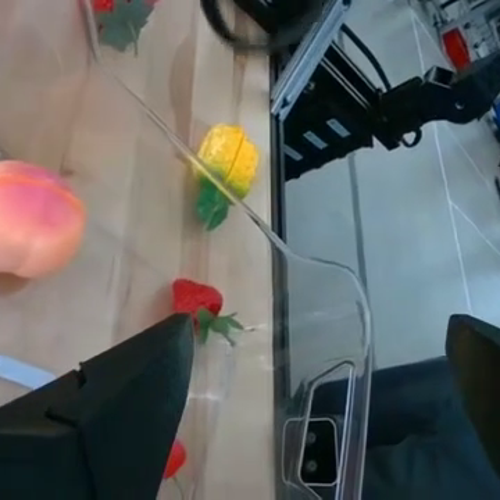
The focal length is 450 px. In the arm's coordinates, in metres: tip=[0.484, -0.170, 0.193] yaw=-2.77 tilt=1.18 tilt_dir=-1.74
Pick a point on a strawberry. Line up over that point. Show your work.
Strawberry: pixel (197, 297)
Where the gripper would land: (6, 427)
Offset right in the image ≈ 0.076 m
Offset up in the image ≈ 0.086 m
Image right, in the arm's axes = (cos(yaw), sin(yaw)) = (cos(-2.77), sin(-2.77)) = (-0.932, -0.363)
Image up, in the arm's axes = (-sin(yaw), cos(yaw)) = (0.363, -0.932)
Move = offset right × image right + offset up × image up = 0.076 × (-0.932, -0.363) + 0.086 × (0.363, -0.932) = (-0.040, -0.108) m
Goal = tip + move = (0.484, -0.170) + (-0.040, -0.108) = (0.444, -0.278) m
Length of the move = √((-0.040)² + (-0.108)²) = 0.115 m
Lined up to begin with (within 0.02 m)? 0.115 ≥ 0.02, so no
